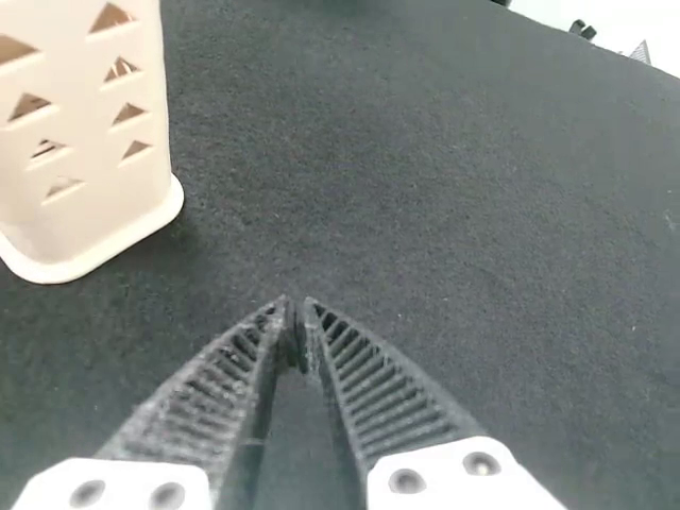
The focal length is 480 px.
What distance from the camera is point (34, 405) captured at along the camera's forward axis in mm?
160

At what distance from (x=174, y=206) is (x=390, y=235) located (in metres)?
0.100

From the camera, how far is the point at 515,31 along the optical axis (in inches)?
14.45

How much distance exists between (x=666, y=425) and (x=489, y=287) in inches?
3.64

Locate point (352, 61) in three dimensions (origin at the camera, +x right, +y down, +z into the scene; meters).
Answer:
(0.011, -0.117, 0.302)

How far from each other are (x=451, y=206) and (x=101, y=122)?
0.167 metres

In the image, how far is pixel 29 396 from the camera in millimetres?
161

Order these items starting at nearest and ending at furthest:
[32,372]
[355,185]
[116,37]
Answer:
[116,37] < [32,372] < [355,185]

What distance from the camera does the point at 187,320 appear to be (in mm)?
187

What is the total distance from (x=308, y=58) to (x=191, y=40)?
2.69 inches

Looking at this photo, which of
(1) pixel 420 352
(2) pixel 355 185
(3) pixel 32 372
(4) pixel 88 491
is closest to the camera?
(4) pixel 88 491

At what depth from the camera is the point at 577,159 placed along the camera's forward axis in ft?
0.967

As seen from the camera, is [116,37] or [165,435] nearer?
[165,435]

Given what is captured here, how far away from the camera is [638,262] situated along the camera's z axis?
0.256 m

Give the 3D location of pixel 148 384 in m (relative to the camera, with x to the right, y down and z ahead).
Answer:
(-0.065, 0.048, 0.171)

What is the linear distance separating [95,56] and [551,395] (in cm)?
20.6

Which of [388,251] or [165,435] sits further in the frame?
[388,251]

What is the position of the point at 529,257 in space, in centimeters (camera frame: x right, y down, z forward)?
(9.8, 0.5, 24.2)

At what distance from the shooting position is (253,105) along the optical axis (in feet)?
0.858

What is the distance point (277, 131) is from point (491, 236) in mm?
123

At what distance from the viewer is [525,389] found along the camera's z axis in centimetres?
20.1

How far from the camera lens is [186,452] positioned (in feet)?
0.275
